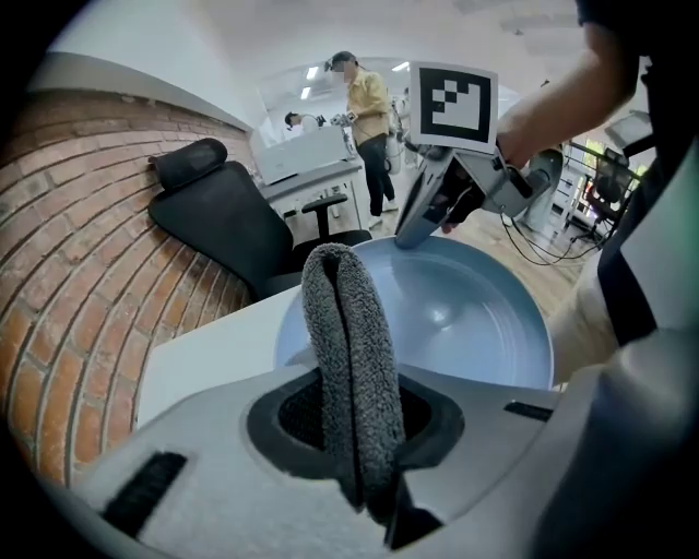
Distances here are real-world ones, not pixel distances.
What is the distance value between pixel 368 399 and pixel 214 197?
76.8 cm

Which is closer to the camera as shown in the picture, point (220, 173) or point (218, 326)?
point (218, 326)

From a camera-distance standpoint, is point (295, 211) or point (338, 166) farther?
point (295, 211)

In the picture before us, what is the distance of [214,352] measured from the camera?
0.192 metres

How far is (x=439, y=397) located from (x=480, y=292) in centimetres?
15.4

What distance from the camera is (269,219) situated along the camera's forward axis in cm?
72.9

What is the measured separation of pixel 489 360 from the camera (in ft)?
0.408

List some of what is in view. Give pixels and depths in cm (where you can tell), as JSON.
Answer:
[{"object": "folded grey cloth", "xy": [353, 360]}, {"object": "plate", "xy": [469, 318], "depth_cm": 15.5}]

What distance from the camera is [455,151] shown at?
89 millimetres

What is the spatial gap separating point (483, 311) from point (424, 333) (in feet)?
0.229

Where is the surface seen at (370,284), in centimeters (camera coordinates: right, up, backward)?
(1.1, -0.3, -8.7)

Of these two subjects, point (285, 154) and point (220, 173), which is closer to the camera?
point (220, 173)

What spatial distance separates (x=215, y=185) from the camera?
19.66 inches

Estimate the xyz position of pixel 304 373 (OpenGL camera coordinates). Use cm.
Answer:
(-2.4, -4.9, -7.6)

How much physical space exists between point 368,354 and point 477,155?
0.150m

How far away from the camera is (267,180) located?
1.008 metres

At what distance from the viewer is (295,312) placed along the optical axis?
17.3 centimetres

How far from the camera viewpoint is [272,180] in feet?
3.353
